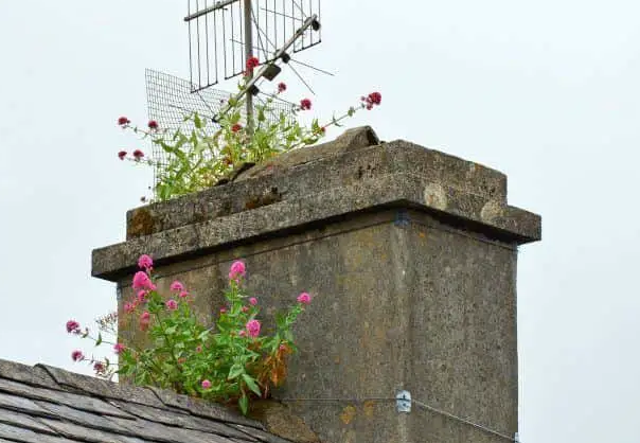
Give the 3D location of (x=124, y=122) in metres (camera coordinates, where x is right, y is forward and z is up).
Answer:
(-0.76, 14.69, 0.39)

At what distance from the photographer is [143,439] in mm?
10618

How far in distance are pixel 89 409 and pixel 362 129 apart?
2055mm

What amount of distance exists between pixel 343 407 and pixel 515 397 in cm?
88

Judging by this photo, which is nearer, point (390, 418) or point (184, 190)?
point (390, 418)

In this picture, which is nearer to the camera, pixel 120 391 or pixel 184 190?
pixel 120 391

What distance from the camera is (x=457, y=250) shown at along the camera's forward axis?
12.5m

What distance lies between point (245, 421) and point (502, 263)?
1201mm

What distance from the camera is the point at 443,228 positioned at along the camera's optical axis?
40.8 feet

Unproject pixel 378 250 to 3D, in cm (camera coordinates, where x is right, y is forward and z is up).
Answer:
(19, 1216, -9)

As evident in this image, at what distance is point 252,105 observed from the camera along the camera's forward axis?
1517 cm

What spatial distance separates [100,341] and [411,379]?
1.77 meters

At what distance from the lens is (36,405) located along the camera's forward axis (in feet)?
34.5

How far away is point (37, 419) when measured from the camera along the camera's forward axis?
10.2 m

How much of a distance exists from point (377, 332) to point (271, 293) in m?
0.71

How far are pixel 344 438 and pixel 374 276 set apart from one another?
0.53 m

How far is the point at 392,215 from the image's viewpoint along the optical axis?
12116 mm

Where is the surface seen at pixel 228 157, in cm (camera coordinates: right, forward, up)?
(-34, 1406, 24)

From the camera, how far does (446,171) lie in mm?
12499

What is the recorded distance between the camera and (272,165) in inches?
516
